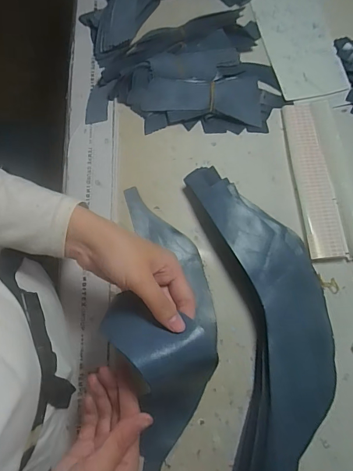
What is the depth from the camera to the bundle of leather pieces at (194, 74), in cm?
49.6
